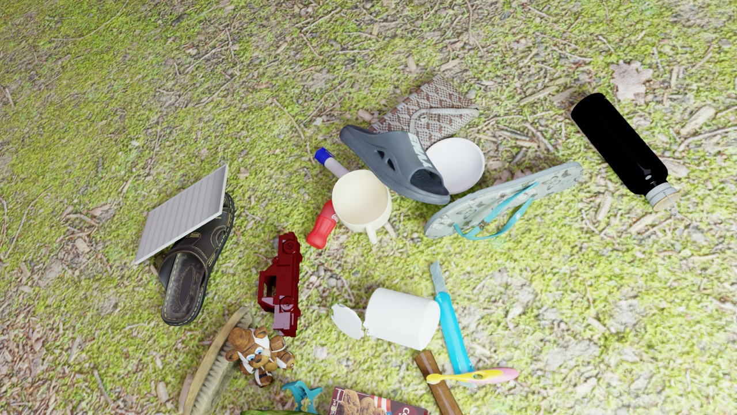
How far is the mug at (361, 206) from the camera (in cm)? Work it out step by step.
Edge pixels: (335, 183), (388, 219)
Physical span across the line of sight ~ 11.0 cm
Span in pixels = sqrt((388 - 335)**2 + (219 - 183)**2) = 64 px
Focal length ~ 530 px
Depth = focal length * physical span / span in pixels = 530 * 11.0 / 64 = 91.1 cm
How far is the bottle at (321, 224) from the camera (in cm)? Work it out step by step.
Edge pixels: (331, 201), (308, 244)
Physical span across the line of sight ~ 8.8 cm
Span in pixels = sqrt((331 - 308)**2 + (244 - 201)**2) = 49 px
Depth = focal length * physical span / span in pixels = 530 * 8.8 / 49 = 95.2 cm
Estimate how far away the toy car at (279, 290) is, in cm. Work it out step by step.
Edge pixels: (288, 232), (285, 336)
Physical span across the line of sight ~ 17.7 cm
Span in pixels = sqrt((288 - 285)**2 + (336 - 232)**2) = 104 px
Depth = focal length * physical span / span in pixels = 530 * 17.7 / 104 = 90.2 cm
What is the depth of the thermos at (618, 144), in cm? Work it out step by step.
Edge pixels: (581, 100), (670, 205)
Physical span across the line of sight ~ 21.7 cm
Span in pixels = sqrt((670 - 581)**2 + (205 - 100)**2) = 138 px
Depth = focal length * physical span / span in pixels = 530 * 21.7 / 138 = 83.3 cm
